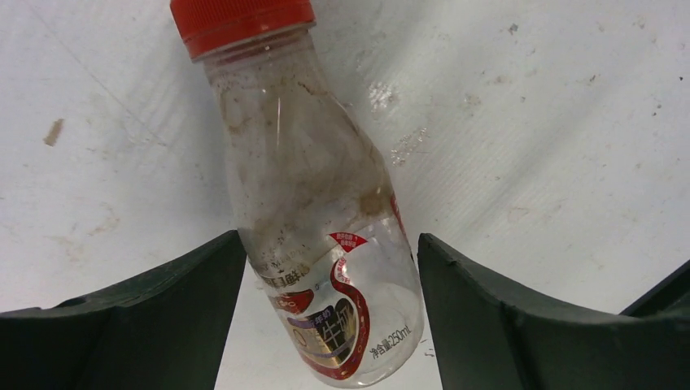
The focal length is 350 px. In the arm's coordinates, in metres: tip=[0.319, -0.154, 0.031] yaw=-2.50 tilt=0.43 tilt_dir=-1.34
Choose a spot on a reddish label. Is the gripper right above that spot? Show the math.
Reddish label: pixel (348, 240)
Where the gripper would land: (331, 239)
Error right in the picture ~ 0.002 m
Error up in the picture ~ 0.020 m
Picture right, in the arm's axes = (cos(yaw), sin(yaw)) = (cos(-2.50), sin(-2.50)) = (-0.801, -0.598)
Picture up, in the arm's axes = (-sin(yaw), cos(yaw)) = (0.598, -0.801)
Move = error right * picture right + error up * picture up = 0.002 * (-0.801, -0.598) + 0.020 * (0.598, -0.801) = (0.010, -0.017) m
Goal = tip + move = (0.319, -0.154) + (0.010, -0.017) = (0.329, -0.171) m
Distance to move = sqrt(0.010**2 + (-0.017)**2) = 0.01972 m
Lined up (within 0.02 m)? 0.01972 < 0.02, so yes
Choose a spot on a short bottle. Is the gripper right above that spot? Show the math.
Short bottle: pixel (315, 206)
Where the gripper would land: (331, 239)
Error right in the picture ~ -0.008 m
Error up in the picture ~ 0.032 m
Picture right, in the arm's axes = (cos(yaw), sin(yaw)) = (cos(-2.50), sin(-2.50)) = (-0.801, -0.598)
Picture up, in the arm's axes = (-sin(yaw), cos(yaw)) = (0.598, -0.801)
Move = error right * picture right + error up * picture up = -0.008 * (-0.801, -0.598) + 0.032 * (0.598, -0.801) = (0.026, -0.021) m
Goal = tip + move = (0.319, -0.154) + (0.026, -0.021) = (0.345, -0.175) m
Distance to move = sqrt(0.026**2 + (-0.021)**2) = 0.033 m
Lined up (within 0.02 m)? 0.033 >= 0.02, so no
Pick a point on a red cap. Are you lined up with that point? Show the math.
Red cap: pixel (216, 23)
Where the gripper would land: (331, 239)
Error right in the picture ~ -0.031 m
Error up in the picture ~ 0.083 m
Picture right, in the arm's axes = (cos(yaw), sin(yaw)) = (cos(-2.50), sin(-2.50)) = (-0.801, -0.598)
Picture up, in the arm's axes = (-sin(yaw), cos(yaw)) = (0.598, -0.801)
Move = error right * picture right + error up * picture up = -0.031 * (-0.801, -0.598) + 0.083 * (0.598, -0.801) = (0.074, -0.048) m
Goal = tip + move = (0.319, -0.154) + (0.074, -0.048) = (0.393, -0.202) m
Distance to move = sqrt(0.074**2 + (-0.048)**2) = 0.088 m
Lined up (within 0.02 m)? 0.088 >= 0.02, so no
